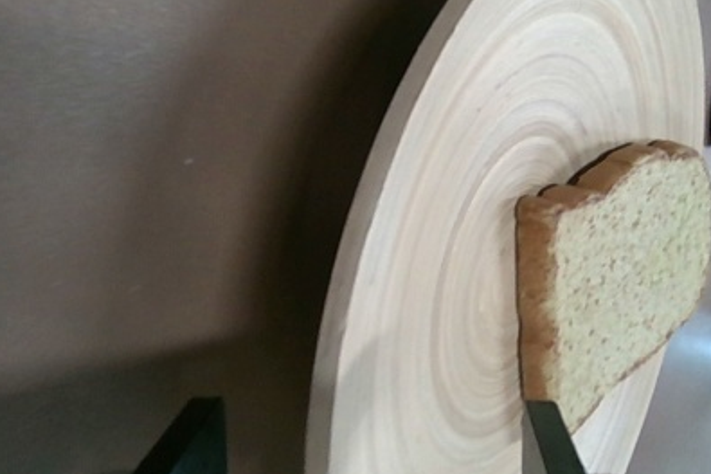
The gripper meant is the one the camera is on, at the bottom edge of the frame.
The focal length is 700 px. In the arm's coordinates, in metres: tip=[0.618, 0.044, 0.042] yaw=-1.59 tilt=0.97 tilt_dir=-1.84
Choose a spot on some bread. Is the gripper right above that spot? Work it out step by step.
Bread: at (612, 242)
Spot straight below the gripper: (342, 441)
Error right in the picture ~ 0.188 m
Error up in the picture ~ -0.009 m, after correcting for the viewing angle (in raw pixels, the point is above the landing spot)
Picture right, in the arm's axes = (cos(yaw), sin(yaw)) = (cos(-1.59), sin(-1.59)) = (-0.019, -1.000)
Picture up, in the arm's axes = (-sin(yaw), cos(yaw)) = (1.000, -0.019)
Move = error right * picture right + error up * picture up = 0.188 * (-0.019, -1.000) + (-0.009) * (1.000, -0.019) = (-0.013, -0.188) m
Target = tip + move = (0.618, 0.044) + (-0.013, -0.188) = (0.605, -0.144) m
Length of the move = sqrt((-0.013)**2 + (-0.188)**2) = 0.188 m
Lined up (within 0.02 m)? 0.188 >= 0.02, so no
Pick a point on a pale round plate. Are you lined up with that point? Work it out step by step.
Pale round plate: at (560, 56)
Spot straight below the gripper: (342, 441)
Error right in the picture ~ 0.151 m
Error up in the picture ~ 0.078 m
Picture right, in the arm's axes = (cos(yaw), sin(yaw)) = (cos(-1.59), sin(-1.59)) = (-0.019, -1.000)
Picture up, in the arm's axes = (-sin(yaw), cos(yaw)) = (1.000, -0.019)
Move = error right * picture right + error up * picture up = 0.151 * (-0.019, -1.000) + 0.078 * (1.000, -0.019) = (0.075, -0.152) m
Target = tip + move = (0.618, 0.044) + (0.075, -0.152) = (0.693, -0.108) m
Length of the move = sqrt(0.075**2 + (-0.152)**2) = 0.169 m
Lined up (within 0.02 m)? 0.169 >= 0.02, so no
